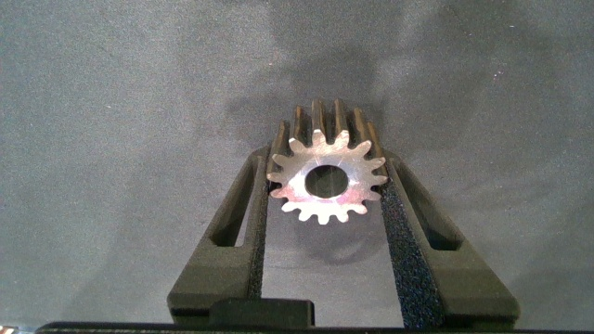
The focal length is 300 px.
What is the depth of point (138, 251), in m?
0.17
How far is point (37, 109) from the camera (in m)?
0.12
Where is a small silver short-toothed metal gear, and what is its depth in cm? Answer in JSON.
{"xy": [329, 156], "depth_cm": 10.0}
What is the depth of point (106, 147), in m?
0.13
